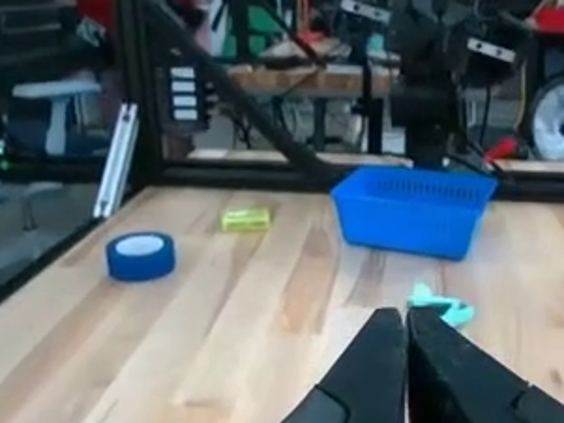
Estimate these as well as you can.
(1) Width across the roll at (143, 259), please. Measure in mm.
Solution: about 58 millimeters
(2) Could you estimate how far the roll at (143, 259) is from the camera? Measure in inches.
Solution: about 21.4 inches
